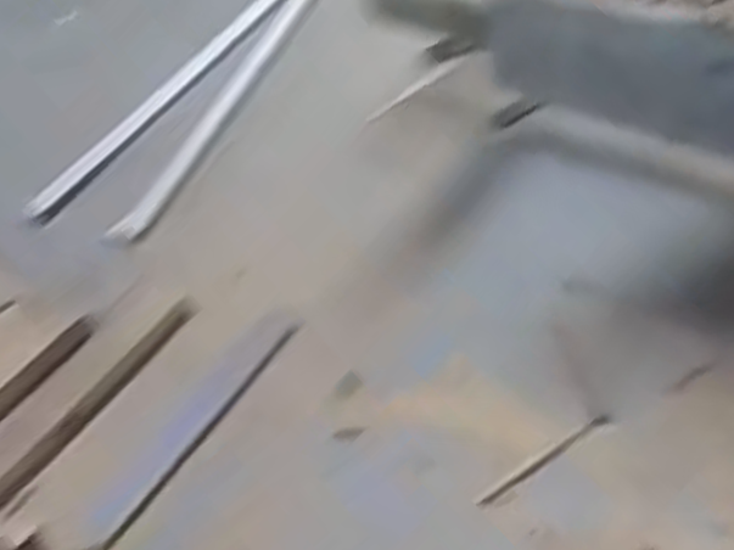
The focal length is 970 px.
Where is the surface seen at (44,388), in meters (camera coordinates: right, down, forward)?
(-0.593, 0.209, 1.769)

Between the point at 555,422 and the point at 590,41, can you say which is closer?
the point at 555,422

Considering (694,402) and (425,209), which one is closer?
(694,402)

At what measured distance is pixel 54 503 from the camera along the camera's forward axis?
1.639 m

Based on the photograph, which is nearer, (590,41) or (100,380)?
(100,380)

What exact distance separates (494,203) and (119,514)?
3.177 ft

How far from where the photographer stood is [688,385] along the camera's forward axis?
1667mm

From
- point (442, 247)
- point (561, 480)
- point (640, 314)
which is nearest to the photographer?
point (561, 480)

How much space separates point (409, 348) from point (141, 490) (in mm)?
540

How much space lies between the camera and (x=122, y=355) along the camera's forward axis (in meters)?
1.853

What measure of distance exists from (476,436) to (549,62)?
3.066ft

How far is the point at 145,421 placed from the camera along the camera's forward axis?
1.753m

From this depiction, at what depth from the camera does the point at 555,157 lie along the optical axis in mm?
2004

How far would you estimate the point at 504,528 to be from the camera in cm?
154.0

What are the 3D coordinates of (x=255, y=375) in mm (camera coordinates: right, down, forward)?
(-210, 188, 1807)

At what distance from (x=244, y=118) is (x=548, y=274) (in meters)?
1.066

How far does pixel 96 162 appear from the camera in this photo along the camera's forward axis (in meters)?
2.379

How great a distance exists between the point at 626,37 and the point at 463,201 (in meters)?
0.484

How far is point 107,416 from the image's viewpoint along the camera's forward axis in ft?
5.795

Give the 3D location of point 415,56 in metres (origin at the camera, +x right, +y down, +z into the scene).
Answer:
(0.130, -0.586, 2.599)

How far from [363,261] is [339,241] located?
0.212 feet

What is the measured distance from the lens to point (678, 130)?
1927mm

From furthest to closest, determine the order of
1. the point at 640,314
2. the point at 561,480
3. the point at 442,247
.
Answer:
the point at 442,247
the point at 640,314
the point at 561,480
